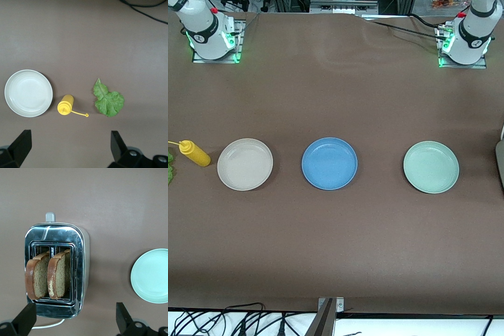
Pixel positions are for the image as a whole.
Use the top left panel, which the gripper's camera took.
Input: What's the approach-axis offset to the leaf located at (109, 99) from the fingertips?
Output: approx. 39.7 cm
Input: Please say whether the leaf located at (109, 99) lies to the right of the robot's hand.
Output: yes
